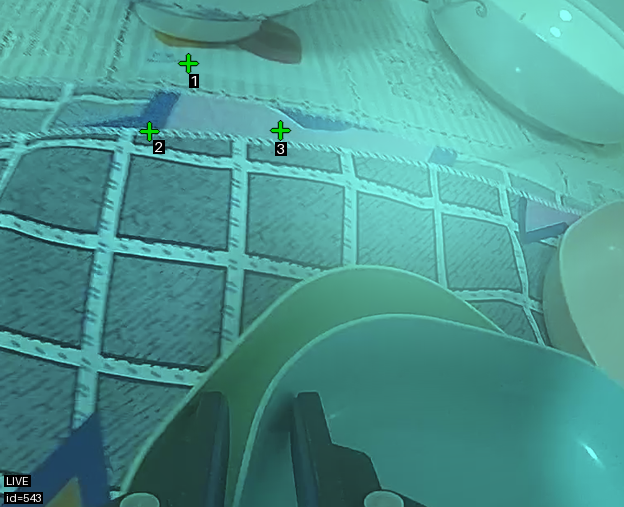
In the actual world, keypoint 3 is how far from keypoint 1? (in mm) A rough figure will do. 75 mm
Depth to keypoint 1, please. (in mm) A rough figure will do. 239 mm
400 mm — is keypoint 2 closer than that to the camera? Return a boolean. true
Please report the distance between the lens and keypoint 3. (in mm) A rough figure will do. 206 mm
